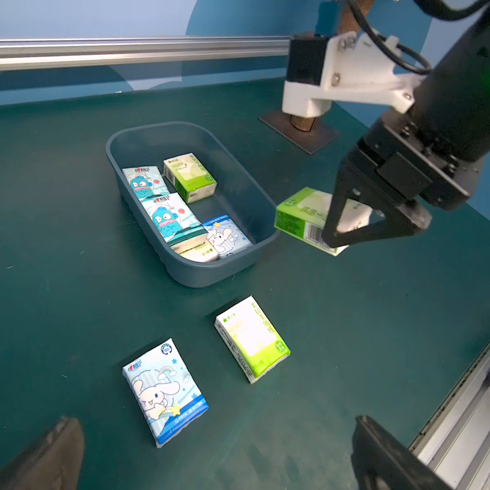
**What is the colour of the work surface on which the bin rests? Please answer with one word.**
Green

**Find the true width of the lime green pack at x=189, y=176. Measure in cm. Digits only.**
7.7

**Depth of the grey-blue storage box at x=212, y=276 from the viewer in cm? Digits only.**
31.4

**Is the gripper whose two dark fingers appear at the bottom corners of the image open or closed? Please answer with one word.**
Open

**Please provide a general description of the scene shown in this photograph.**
Several small cartoon-printed and green-and-white packs are on a flat work surface, some of them inside an open plastic bin and others lying outside it. A black robotic arm at the upper right is holding another pack beside the bin. Dark gripper fingers are visible at the lower edge of the image.

